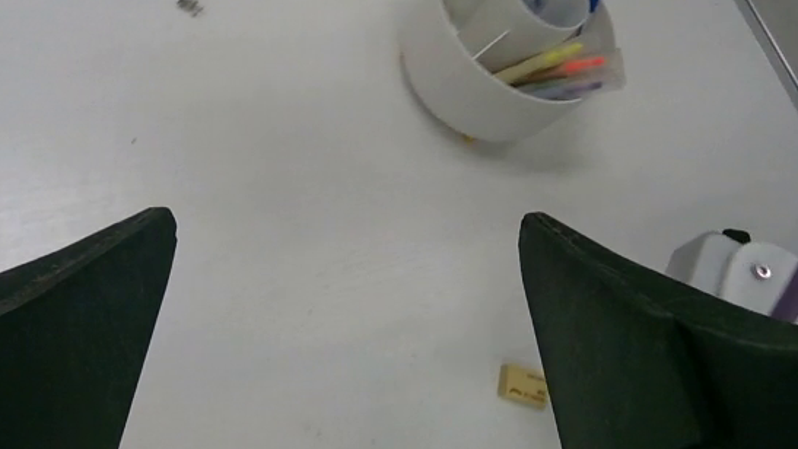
Q1. Please report the distance between the fingertips and the small beige eraser located at (521, 384).
A1. 11.7 in

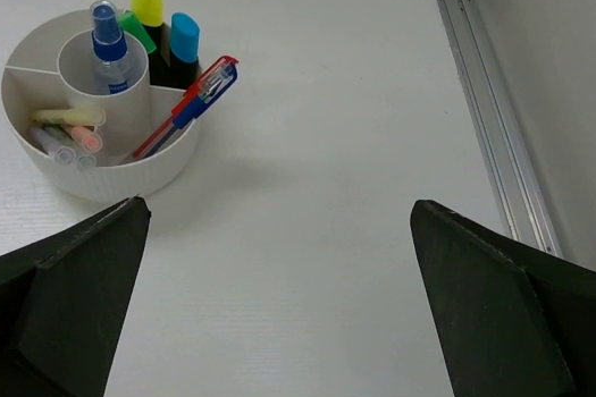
Q2. Please report the distance between the fingertips and the marker located at (77, 117).
A2. 8.6 in

